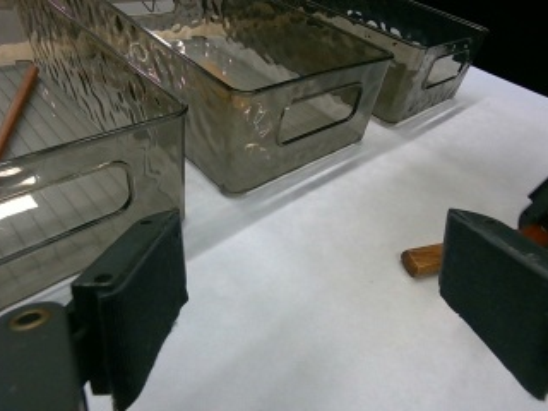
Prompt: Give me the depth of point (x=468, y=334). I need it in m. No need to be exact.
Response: 0.20 metres or so.

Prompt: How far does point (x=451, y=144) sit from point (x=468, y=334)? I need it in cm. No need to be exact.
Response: Roughly 21 centimetres in a straight line.

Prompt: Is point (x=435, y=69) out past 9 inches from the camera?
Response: yes

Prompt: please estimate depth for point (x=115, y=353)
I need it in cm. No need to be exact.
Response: Its depth is about 7 centimetres.

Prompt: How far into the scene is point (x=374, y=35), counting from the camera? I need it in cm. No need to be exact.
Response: Roughly 32 centimetres.

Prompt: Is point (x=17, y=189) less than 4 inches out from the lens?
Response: no

